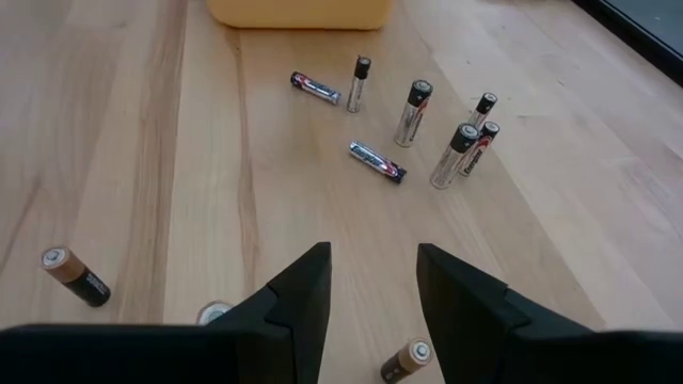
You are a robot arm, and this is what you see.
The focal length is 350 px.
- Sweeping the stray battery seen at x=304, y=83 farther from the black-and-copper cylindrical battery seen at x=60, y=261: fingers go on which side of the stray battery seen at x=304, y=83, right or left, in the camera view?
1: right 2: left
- 2
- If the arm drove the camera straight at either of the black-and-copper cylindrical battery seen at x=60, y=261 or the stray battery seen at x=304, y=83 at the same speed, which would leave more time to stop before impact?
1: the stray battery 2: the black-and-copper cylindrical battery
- 1
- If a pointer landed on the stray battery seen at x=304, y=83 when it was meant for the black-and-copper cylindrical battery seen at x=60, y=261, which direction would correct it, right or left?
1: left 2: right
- 1
